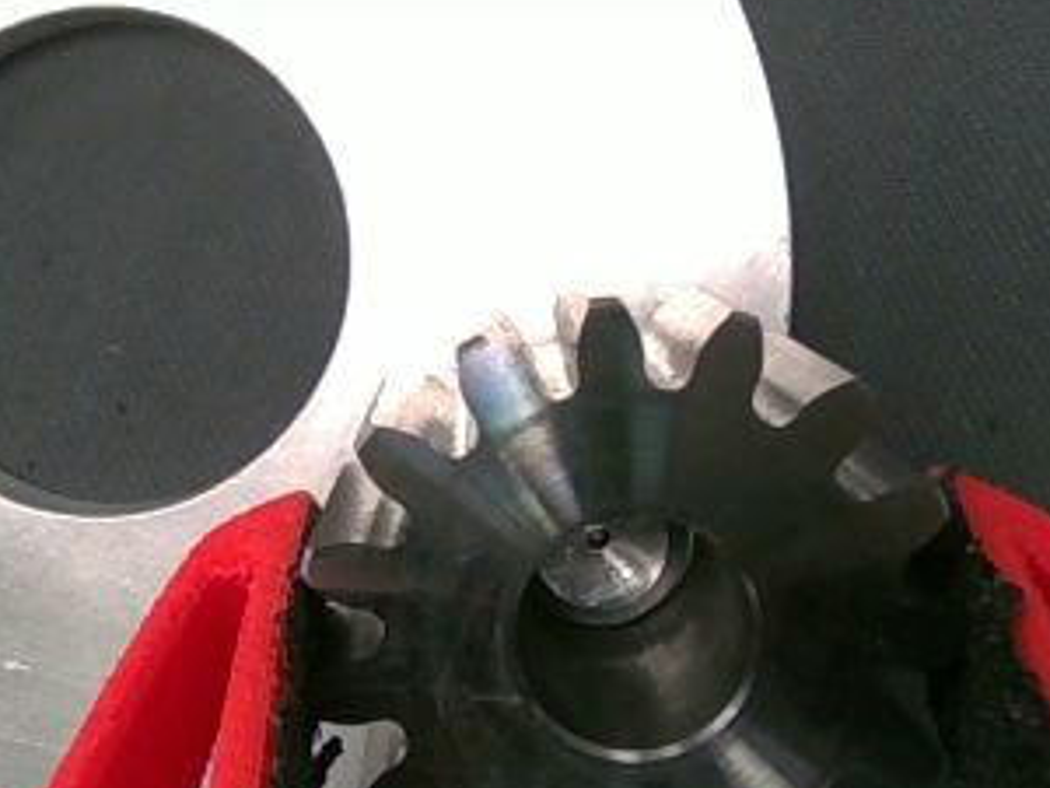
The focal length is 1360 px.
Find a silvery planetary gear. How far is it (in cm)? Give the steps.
Location: (617, 562)
Edges: (336, 657), (931, 593)
Apparent size = sqrt((931 - 336)^2 + (657 - 593)^2) = 598 px
True size: about 3.8 cm
Depth = focal length * true size / apparent size = 1360 * 3.8 / 598 = 8.6 cm
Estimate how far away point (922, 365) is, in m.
0.135
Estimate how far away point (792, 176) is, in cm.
13.7
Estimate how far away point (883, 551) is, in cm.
8.4
